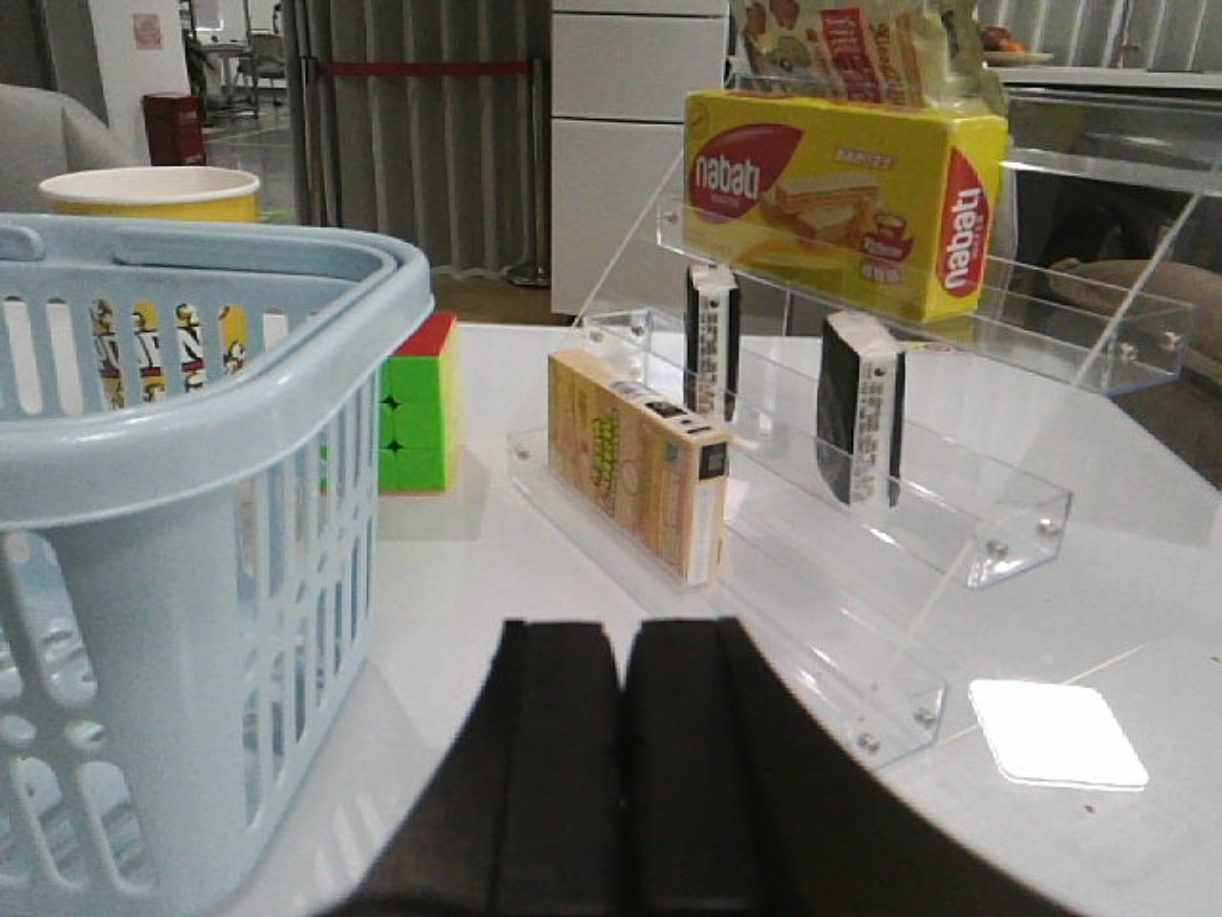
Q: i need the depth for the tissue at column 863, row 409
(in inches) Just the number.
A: 15.6
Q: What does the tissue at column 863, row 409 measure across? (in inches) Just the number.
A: 1.5
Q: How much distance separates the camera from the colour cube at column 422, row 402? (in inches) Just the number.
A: 21.8
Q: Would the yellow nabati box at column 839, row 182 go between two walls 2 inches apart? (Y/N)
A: N
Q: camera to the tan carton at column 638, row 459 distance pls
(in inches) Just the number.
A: 19.5
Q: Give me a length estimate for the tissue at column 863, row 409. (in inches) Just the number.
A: 3.3
